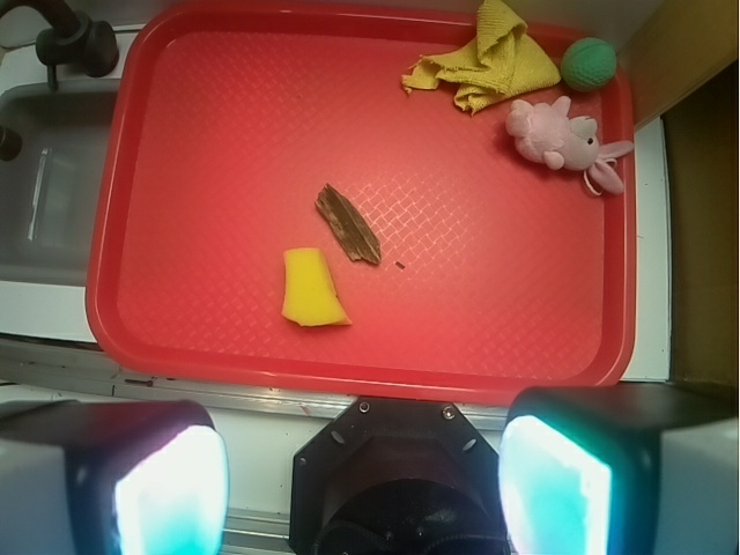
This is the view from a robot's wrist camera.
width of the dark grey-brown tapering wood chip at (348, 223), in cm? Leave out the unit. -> 2.4
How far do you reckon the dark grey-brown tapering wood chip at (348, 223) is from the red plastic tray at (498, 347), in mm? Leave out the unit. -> 143
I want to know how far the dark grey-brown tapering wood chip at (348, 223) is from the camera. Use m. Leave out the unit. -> 0.274
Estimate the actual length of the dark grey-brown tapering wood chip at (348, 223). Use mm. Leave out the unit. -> 67
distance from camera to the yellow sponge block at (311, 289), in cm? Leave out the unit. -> 25.7
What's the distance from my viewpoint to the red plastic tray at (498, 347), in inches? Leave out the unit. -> 11.0
